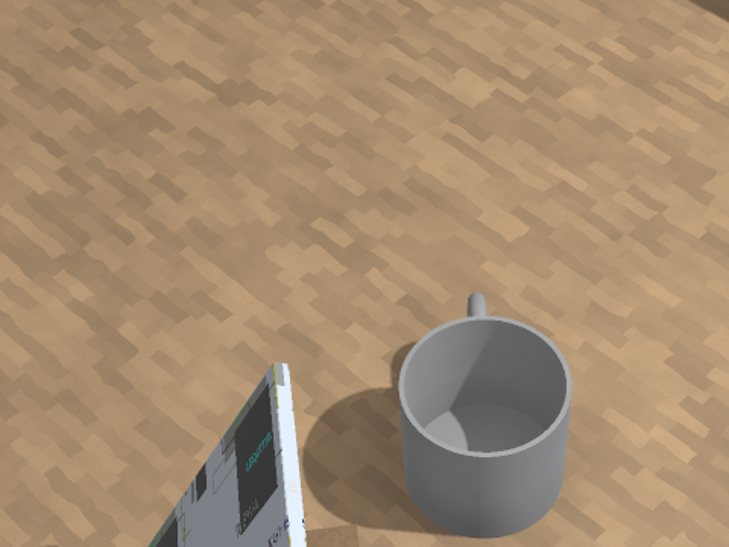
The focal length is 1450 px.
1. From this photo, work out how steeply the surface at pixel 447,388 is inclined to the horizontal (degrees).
90 degrees
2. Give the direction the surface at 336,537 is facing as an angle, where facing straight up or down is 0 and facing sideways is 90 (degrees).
0 degrees
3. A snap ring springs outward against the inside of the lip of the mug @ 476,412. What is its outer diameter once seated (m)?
0.086 meters
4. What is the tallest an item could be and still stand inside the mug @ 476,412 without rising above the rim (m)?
0.080 meters
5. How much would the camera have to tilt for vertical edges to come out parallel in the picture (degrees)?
50 degrees
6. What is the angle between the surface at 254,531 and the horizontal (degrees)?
61 degrees
